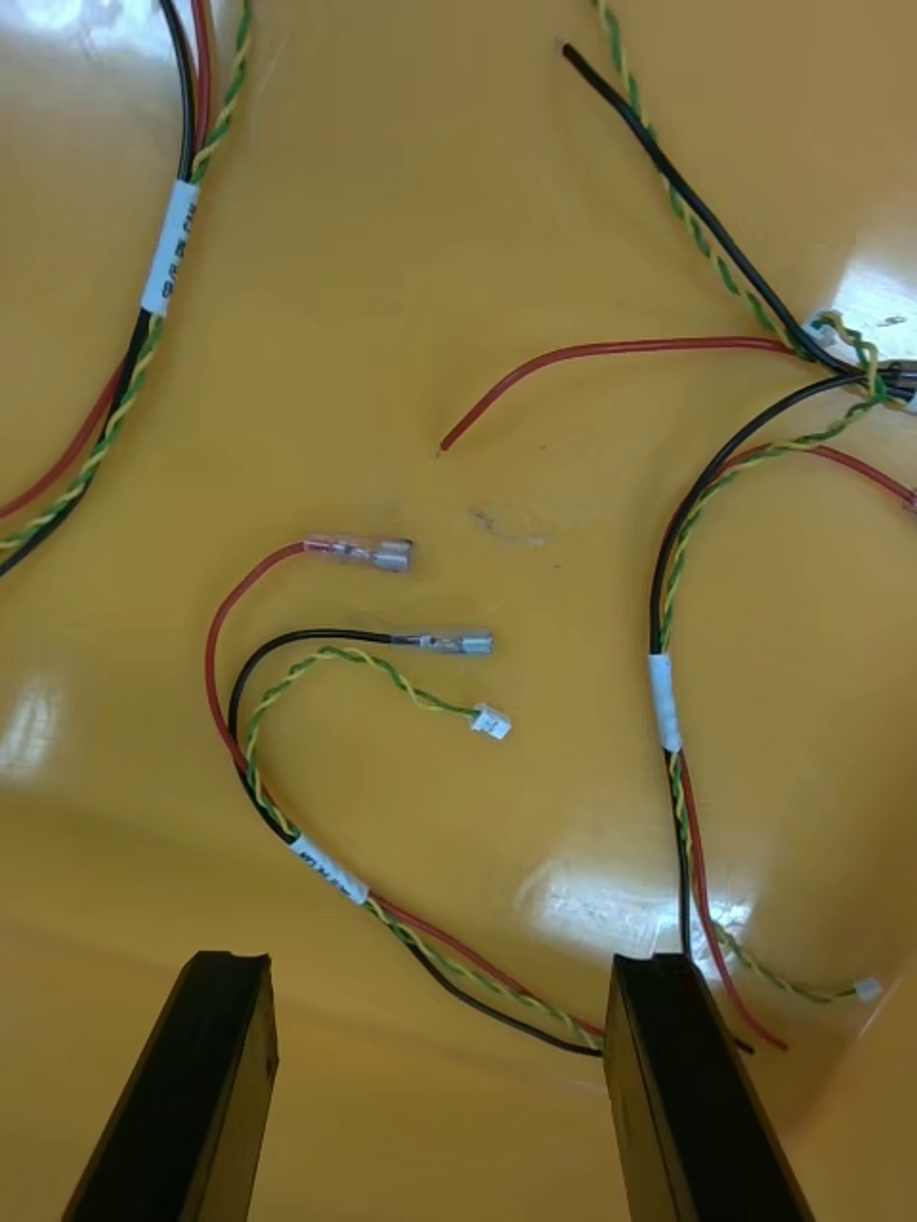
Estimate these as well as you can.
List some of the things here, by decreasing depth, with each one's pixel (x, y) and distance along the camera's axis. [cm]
wire harness: [446, 959]; 18.9 cm
wire harness: [128, 380]; 14.3 cm
wire harness: [828, 340]; 13.9 cm

